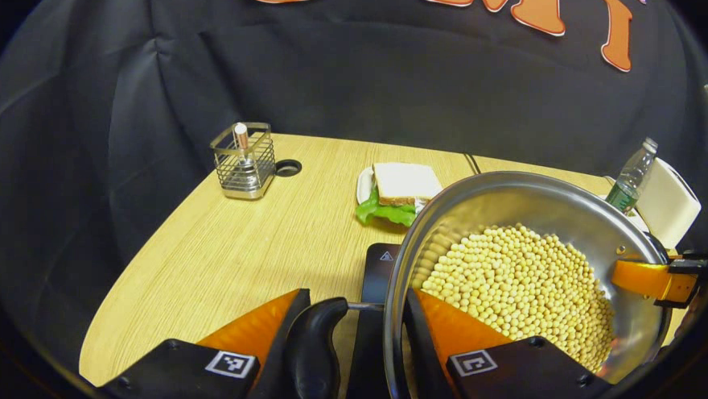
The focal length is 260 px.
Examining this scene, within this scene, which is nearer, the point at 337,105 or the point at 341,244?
the point at 341,244

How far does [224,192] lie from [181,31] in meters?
0.517

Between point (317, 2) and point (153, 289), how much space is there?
0.636 m

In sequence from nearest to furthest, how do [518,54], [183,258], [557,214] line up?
[557,214] → [183,258] → [518,54]

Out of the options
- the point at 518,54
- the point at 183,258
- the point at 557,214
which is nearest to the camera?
the point at 557,214

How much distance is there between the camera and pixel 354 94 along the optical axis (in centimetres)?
53.8

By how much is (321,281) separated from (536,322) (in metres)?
0.243

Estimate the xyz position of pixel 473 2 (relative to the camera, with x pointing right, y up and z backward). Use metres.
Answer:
(0.241, 0.425, -0.312)

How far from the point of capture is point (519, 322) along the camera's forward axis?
14.4cm

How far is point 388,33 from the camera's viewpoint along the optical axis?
16.41 inches

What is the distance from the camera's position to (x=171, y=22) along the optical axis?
372mm

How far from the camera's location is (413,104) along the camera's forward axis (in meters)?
0.536

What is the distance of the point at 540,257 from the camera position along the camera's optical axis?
193 mm

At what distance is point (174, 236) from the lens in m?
0.329

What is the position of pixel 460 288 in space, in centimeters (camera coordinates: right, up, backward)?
(8.0, -7.8, -17.1)

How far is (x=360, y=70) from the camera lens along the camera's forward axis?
491 millimetres

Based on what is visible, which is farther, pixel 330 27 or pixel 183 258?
pixel 330 27

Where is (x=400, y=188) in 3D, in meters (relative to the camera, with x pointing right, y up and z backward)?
(0.074, 0.020, -0.407)

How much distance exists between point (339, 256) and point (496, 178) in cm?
22.6

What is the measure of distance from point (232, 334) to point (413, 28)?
0.575 metres

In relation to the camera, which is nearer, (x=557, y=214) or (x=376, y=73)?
(x=557, y=214)

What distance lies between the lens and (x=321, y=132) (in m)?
0.634

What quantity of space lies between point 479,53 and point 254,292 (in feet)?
2.049
